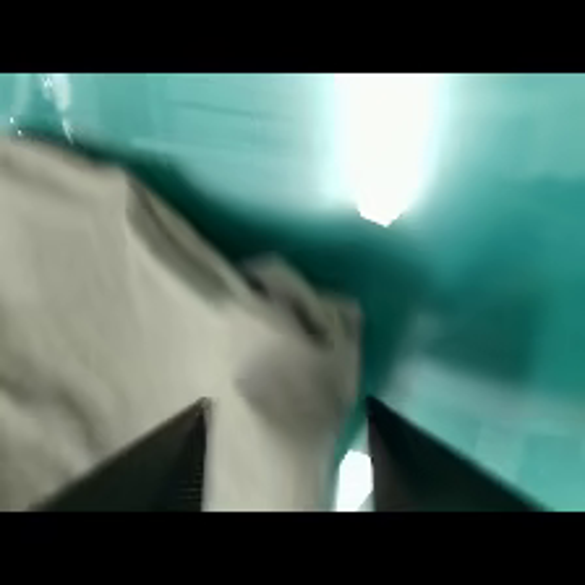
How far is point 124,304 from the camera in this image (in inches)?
7.13

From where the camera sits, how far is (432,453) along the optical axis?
128mm

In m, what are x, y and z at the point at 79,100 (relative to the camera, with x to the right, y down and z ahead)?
(-0.050, -0.065, 0.173)

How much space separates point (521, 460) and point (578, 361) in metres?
0.03

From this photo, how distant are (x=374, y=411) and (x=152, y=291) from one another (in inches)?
2.74

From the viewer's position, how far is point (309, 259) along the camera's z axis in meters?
0.16

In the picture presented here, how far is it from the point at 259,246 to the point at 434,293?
4.7 cm

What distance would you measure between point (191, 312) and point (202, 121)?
5.0 centimetres

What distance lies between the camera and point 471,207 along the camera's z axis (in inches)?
5.23

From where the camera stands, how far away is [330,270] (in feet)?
0.52

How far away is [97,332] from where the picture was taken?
0.631ft

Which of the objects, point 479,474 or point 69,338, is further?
point 69,338

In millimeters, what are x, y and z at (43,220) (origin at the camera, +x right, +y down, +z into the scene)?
(-64, -32, 182)

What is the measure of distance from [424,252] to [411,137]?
0.089 ft

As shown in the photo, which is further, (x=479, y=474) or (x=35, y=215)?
(x=35, y=215)

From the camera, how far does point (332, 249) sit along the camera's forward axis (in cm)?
15.6

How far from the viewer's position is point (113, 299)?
0.18 meters

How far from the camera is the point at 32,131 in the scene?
0.19m

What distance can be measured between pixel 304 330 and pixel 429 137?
0.05 metres

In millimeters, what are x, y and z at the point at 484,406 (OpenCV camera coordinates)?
(60, 21, 155)

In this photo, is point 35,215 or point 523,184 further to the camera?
point 35,215
